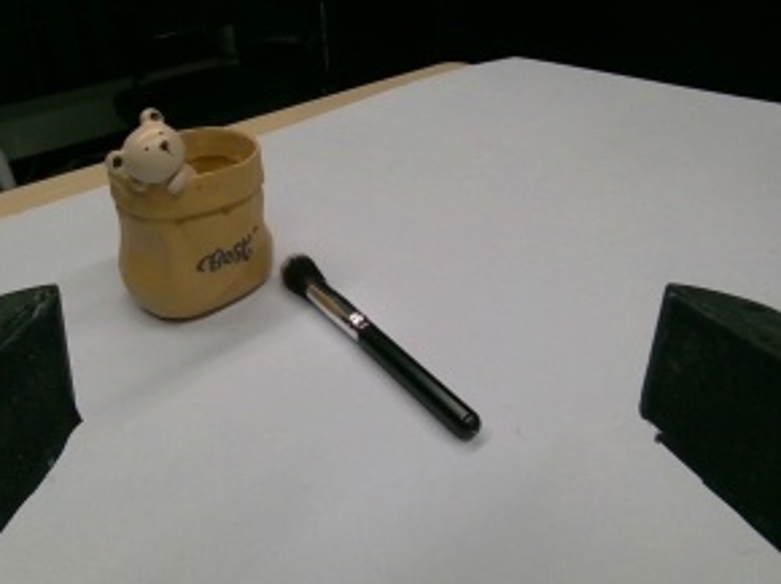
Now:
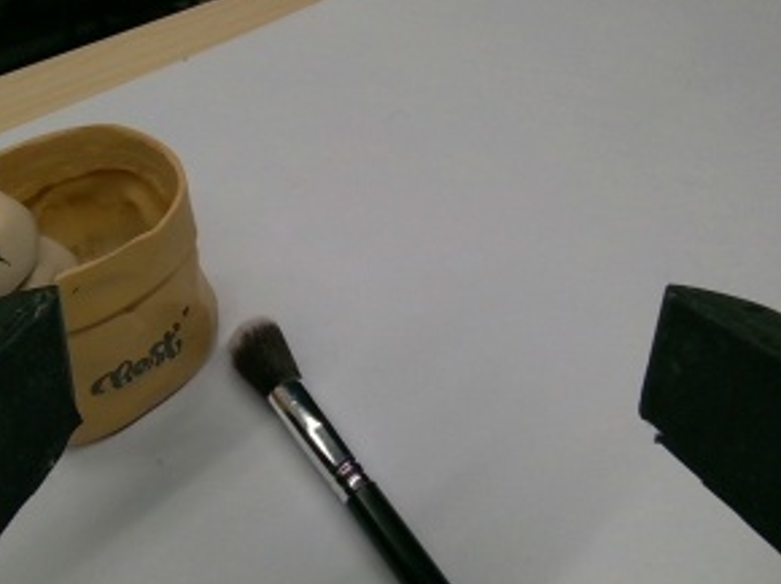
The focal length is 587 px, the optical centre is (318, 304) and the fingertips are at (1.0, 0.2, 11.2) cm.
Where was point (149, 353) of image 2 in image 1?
[232, 249]
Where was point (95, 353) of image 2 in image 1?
[202, 237]
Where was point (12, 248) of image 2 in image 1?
[174, 148]
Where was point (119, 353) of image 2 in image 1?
[216, 241]
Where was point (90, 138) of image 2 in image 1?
[201, 135]
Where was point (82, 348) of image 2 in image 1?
[194, 232]
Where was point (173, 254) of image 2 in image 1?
[250, 184]
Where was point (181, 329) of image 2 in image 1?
[252, 241]
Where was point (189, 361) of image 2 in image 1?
[254, 271]
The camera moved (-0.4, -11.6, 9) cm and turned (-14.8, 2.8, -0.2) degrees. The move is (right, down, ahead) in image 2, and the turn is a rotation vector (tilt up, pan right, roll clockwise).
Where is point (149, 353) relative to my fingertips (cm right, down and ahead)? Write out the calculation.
In image 1: (232, 249)
Lens distortion: small
Corrected for the turn = (232, 249) rotated by (14.8, -2.8, 0.2) degrees = (197, 87)
Shift in y = 87 − 353 = -266 px
Pixels from centre = 87 − 304 = -217 px
Depth = (focal length × move down − pixels from centre × move ahead) / shift = (587 × (-11.6) − (-217) × 9) / (-266) = (-6809.2 − (-1953)) / (-266) = -4856.2 / (-266) = 18.3 cm
Right of the camera = (x − centre x) × depth / focal length = (149 − 318) × 18.3 / 587 = -5.3 cm
Down from the camera = (y − centre y) × depth / focal length = (353 − 304) × 18.3 / 587 = 1.5 cm
Offset = (right, down, depth) − fingertips = (-5.3, 1.5, 18.3) − (1.0, 0.2, 11.2) = (-6.3, 1.3, 7.1) cm
Would closing now pinch that exact spot? no
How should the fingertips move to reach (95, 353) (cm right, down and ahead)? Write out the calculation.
In image 1: (202, 237)
Lens distortion: small
Corrected for the turn = (202, 237) rotated by (14.8, -2.8, 0.2) degrees = (163, 73)
Shift in y = 73 − 353 = -280 px
Pixels from centre = 73 − 304 = -231 px
Depth = (focal length × move down − pixels from centre × move ahead) / shift = (587 × (-11.6) − (-231) × 9) / (-280) = (-6809.2 − (-2079)) / (-280) = -4730.2 / (-280) = 16.9 cm
Right of the camera = (x − centre x) × depth / focal length = (95 − 318) × 16.9 / 587 = -6.4 cm
Down from the camera = (y − centre y) × depth / focal length = (353 − 304) × 16.9 / 587 = 1.4 cm
Offset = (right, down, depth) − fingertips = (-6.4, 1.4, 16.9) − (1.0, 0.2, 11.2) = (-7.4, 1.2, 5.7) cm
Would closing now pinch that exact spot? no
